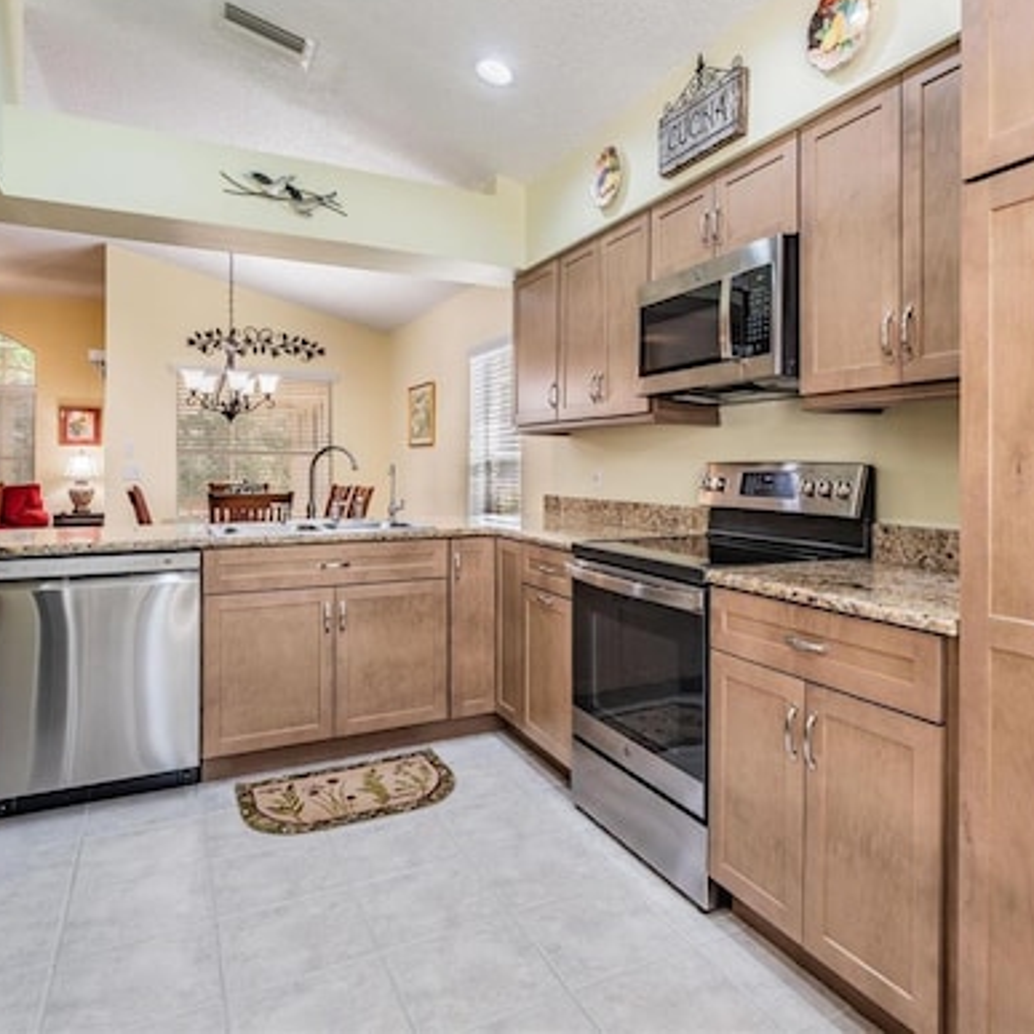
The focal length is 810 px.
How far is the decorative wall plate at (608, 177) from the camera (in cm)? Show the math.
Opposite edges: (610, 145), (607, 210)
Actual size ~ 27.7 cm
Apparent size = sqrt((610 - 607)**2 + (210 - 145)**2) = 65 px
Depth = focal length * actual size / apparent size = 810 * 27.7 / 65 = 345.2 cm
